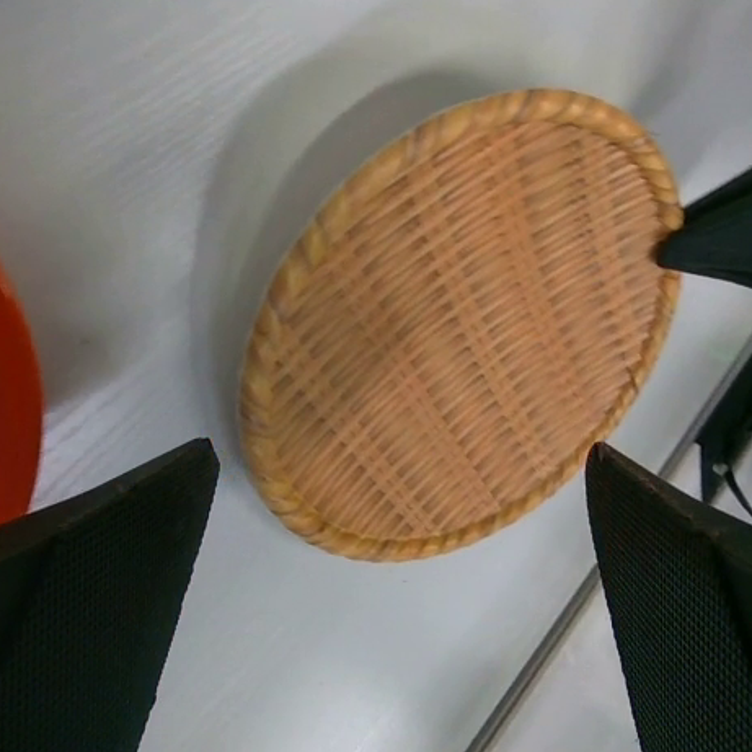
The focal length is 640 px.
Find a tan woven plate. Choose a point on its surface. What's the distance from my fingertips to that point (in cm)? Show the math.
Where the fingertips would meet: pixel (396, 451), depth ~ 14.9 cm
Tan woven plate: pixel (464, 320), depth ~ 22.3 cm
Forward = object depth - fingertip depth = 22.3 - 14.9 = 7.4 cm
Right of the fingertips ~ 2.0 cm
Down from the fingertips ~ -3.7 cm
Straight-line distance = sqrt(forward**2 + right**2 + down**2) = sqrt(7.4**2 + 2.0**2 + (-3.7)**2) = 8.5 cm
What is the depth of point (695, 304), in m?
0.40
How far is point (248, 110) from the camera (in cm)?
16.2
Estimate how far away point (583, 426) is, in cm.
28.7
